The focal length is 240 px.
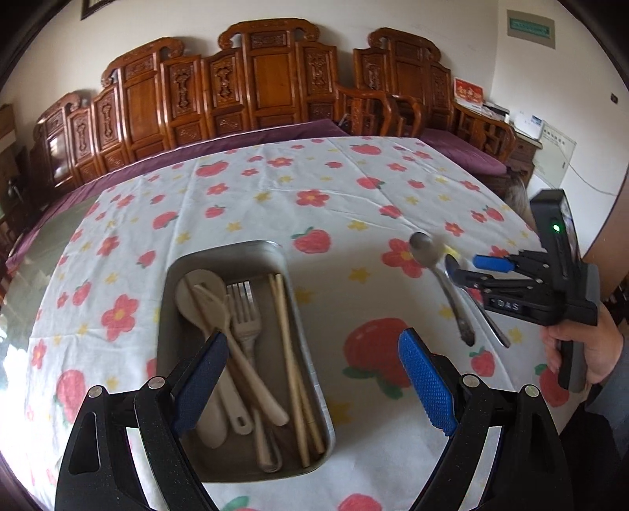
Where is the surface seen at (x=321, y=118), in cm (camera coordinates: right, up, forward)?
(3.8, 79.1, 110.7)

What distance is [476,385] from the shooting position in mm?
66

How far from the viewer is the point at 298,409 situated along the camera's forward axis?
173mm

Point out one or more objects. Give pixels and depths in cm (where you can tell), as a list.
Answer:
- cream wall [464, 23]
- carved wooden bench [251, 86]: 92.7 cm

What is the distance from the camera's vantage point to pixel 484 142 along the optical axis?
3.271ft

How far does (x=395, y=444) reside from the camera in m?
0.154

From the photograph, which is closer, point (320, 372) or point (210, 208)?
point (320, 372)

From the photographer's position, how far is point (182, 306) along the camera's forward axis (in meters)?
0.217

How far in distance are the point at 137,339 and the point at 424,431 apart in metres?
0.307

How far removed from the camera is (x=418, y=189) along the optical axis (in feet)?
1.387

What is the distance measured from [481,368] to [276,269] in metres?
0.249

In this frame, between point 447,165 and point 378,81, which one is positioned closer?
point 447,165

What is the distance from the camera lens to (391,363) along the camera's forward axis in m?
0.206

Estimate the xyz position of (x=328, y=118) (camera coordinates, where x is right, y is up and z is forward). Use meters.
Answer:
(0.074, 0.795, 1.115)

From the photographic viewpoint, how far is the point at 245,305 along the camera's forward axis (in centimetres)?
22.8

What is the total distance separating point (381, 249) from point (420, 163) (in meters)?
0.363
